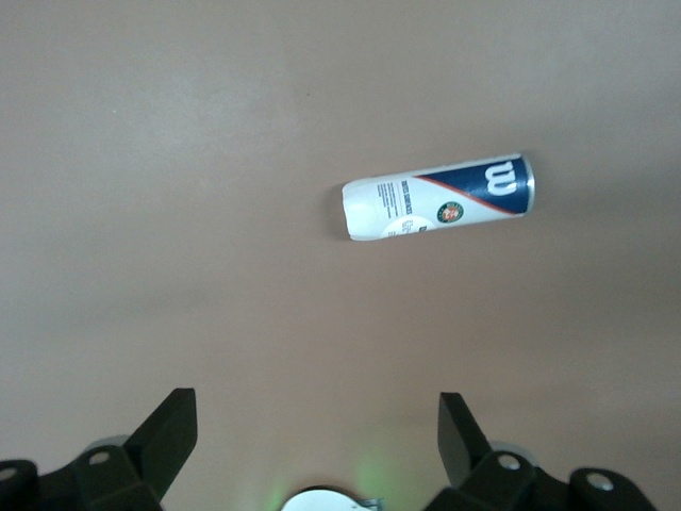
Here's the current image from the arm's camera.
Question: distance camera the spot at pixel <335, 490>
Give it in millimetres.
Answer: 693mm.

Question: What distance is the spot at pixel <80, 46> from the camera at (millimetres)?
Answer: 489mm.

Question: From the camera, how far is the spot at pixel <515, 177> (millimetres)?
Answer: 452mm.

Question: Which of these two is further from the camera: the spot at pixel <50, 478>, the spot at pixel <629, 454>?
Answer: The spot at pixel <629, 454>.

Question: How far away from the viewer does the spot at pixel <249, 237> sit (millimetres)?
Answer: 558mm.

